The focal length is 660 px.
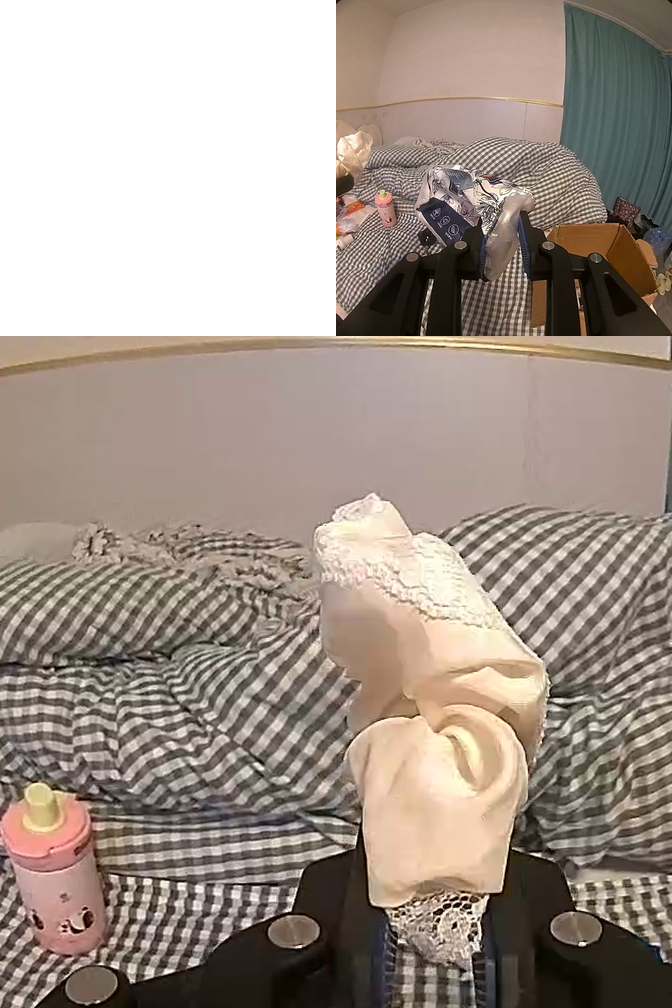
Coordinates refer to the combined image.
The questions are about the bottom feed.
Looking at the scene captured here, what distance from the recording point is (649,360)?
3.943ft

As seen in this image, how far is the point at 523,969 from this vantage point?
0.074m

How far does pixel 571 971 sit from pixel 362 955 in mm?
27

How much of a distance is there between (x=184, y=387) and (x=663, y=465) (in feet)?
3.548

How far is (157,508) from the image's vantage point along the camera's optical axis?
4.656ft

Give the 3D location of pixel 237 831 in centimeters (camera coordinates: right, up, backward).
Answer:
(-9.8, -15.6, -63.2)

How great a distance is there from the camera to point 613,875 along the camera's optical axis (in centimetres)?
59.4

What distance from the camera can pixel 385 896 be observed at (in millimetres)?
87

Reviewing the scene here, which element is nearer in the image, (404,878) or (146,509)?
(404,878)

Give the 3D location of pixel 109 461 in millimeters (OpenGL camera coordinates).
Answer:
(-530, 469, -1391)

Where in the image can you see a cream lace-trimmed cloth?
(436, 749)

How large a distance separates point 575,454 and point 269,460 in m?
0.664

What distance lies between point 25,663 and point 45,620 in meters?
0.050

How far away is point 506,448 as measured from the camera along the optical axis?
1.311 m

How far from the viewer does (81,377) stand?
132.7 cm

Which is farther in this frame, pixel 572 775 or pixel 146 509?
pixel 146 509

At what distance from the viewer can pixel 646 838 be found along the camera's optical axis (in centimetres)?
55.6

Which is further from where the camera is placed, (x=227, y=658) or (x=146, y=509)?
(x=146, y=509)

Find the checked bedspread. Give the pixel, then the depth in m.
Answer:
[195,932], 0.578 m
